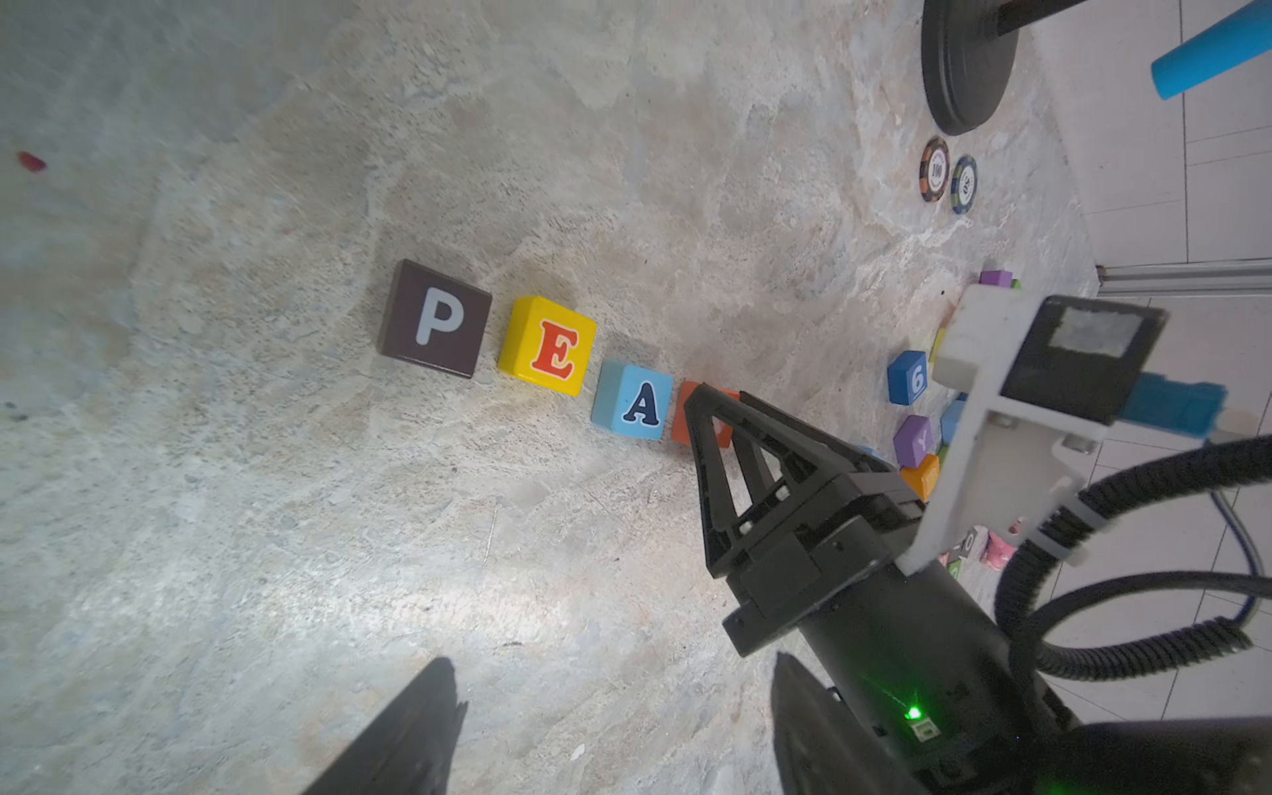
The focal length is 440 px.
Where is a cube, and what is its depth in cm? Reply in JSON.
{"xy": [633, 390], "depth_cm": 19.2}
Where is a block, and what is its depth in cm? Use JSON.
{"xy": [550, 340], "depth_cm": 16.4}
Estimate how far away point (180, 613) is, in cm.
13.3
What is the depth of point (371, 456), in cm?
15.4
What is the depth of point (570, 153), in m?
0.173
